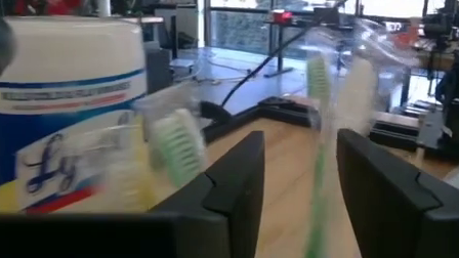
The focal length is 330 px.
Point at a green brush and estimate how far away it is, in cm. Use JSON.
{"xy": [176, 140], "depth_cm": 12.4}
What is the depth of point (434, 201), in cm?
6.2
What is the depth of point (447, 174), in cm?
47.3
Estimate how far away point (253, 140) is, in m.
0.095
